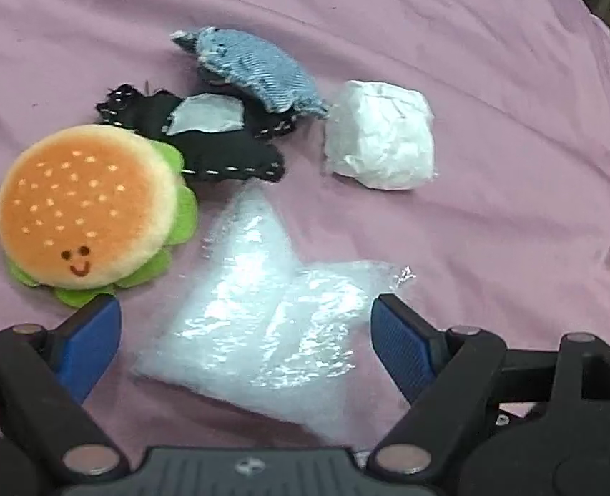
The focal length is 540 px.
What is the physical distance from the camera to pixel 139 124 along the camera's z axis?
16.0cm

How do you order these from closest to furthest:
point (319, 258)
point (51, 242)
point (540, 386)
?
point (540, 386)
point (51, 242)
point (319, 258)

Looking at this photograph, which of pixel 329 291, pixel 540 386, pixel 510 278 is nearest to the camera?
pixel 540 386

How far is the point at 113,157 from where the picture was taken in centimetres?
14.0

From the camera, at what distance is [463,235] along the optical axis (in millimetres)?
228

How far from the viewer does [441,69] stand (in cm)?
26.4

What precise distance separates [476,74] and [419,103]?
0.088m

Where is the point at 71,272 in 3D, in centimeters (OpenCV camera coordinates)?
(-6.4, 0.8, 13.8)

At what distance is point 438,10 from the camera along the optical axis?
0.925ft

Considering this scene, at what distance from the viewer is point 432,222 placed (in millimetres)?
223

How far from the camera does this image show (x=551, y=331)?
24.2 cm

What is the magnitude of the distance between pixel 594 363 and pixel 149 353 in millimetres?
121

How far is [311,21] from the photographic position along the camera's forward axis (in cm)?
23.8

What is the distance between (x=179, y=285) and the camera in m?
0.169

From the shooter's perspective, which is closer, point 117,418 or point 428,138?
point 117,418

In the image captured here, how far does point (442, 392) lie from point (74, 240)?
104 millimetres

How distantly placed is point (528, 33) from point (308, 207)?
218 millimetres

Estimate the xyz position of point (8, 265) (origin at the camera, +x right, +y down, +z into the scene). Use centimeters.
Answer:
(-9.3, 0.8, 15.0)

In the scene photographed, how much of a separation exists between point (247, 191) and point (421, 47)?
142 millimetres

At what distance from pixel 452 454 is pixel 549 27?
1.102 ft

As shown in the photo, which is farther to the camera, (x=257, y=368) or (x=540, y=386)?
(x=257, y=368)

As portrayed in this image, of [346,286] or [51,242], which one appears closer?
[51,242]

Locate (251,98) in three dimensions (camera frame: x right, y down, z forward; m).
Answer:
(-0.018, -0.051, 0.178)
